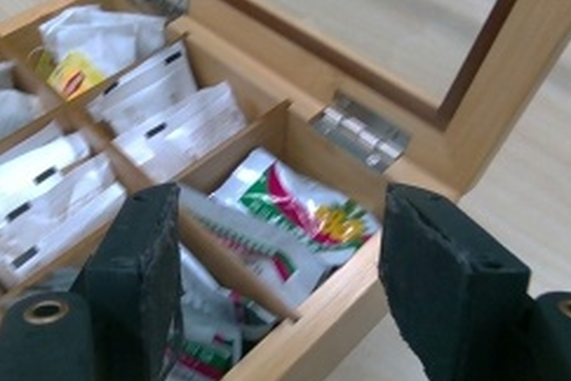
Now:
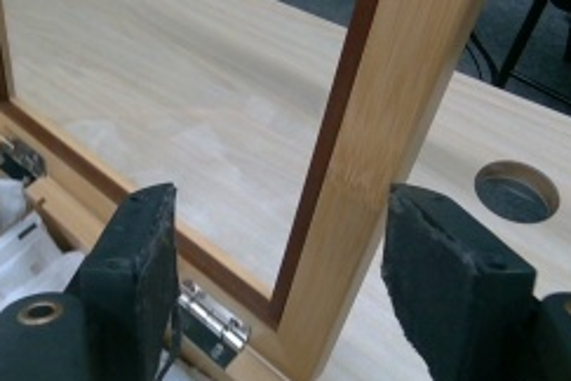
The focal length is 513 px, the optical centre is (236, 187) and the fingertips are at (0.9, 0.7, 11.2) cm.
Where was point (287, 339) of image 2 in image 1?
[454, 141]
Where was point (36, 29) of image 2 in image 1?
out of view
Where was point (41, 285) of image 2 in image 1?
[179, 114]
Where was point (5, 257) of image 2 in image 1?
[150, 80]
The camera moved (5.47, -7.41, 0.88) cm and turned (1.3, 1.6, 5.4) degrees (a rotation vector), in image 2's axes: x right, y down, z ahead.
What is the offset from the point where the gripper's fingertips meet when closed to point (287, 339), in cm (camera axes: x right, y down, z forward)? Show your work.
In image 1: (454, 141)
Lens distortion: small
With the camera's turn undone = (454, 141) rotated by (-1.3, -1.6, -5.4) degrees = (432, 134)
Disparity in y = 134 - 339 = -205 px
Pixels from centre = 134 - 187 = -53 px
Depth = (focal length * move down - pixels from centre * move ahead) / disparity = (513 * (-7.41) - (-53) * 0.88) / (-205) = (-3801.33 - (-46.64)) / (-205) = -3754.69 / (-205) = 18.3 cm
Right of the camera = (x - centre x) * depth / focal length = (287 - 236) * 18.3 / 513 = 1.8 cm
Down from the camera = (y - centre y) * depth / focal length = (339 - 187) * 18.3 / 513 = 5.4 cm
From the fingertips = (right, down, depth) - fingertips = (1.8, 5.4, 18.3) - (0.9, 0.7, 11.2) = (0.9, 4.7, 7.1) cm
Between the fingers? no
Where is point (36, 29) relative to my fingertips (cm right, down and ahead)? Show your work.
In image 1: out of view, so can't triangulate
Estimated depth: about 24.0 cm
Right of the camera = (x - centre x) * depth / focal length = (36 - 236) * 24.0 / 513 = -9.4 cm
Down from the camera = (y - centre y) * depth / focal length = (29 - 187) * 24.0 / 513 = -7.4 cm
From the fingertips = (right, down, depth) - fingertips = (-9.4, -7.4, 24.0) - (0.9, 0.7, 11.2) = (-10.3, -8.1, 12.8) cm
Between the fingers? no
